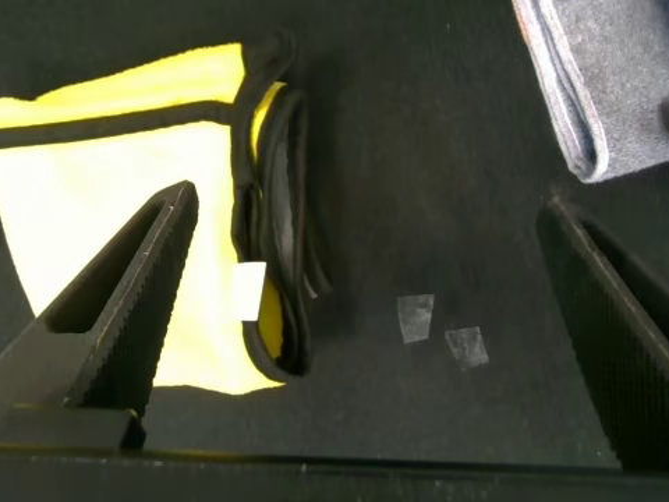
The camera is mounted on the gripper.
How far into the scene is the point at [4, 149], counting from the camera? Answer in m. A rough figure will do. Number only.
0.20

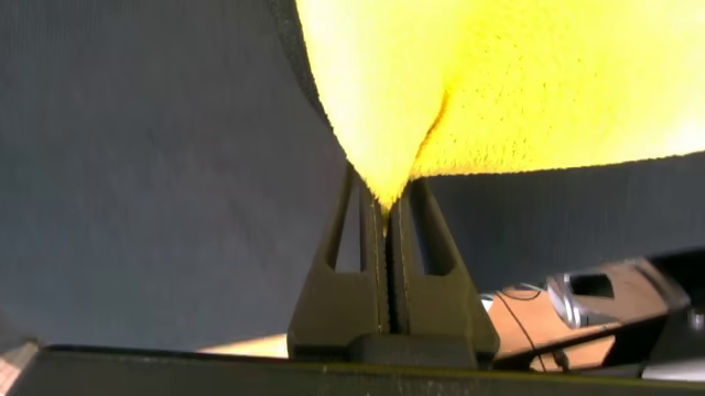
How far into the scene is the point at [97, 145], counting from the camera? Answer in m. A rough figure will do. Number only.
0.20

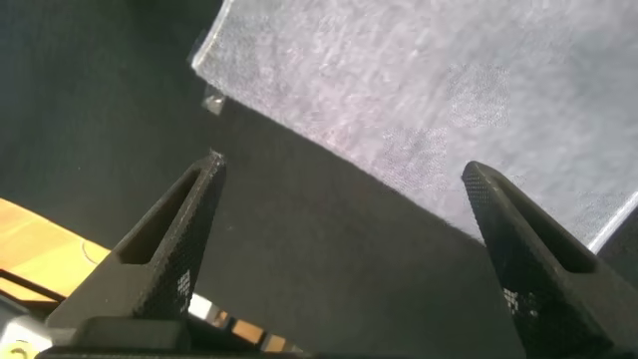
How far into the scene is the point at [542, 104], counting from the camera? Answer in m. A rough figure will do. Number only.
0.22

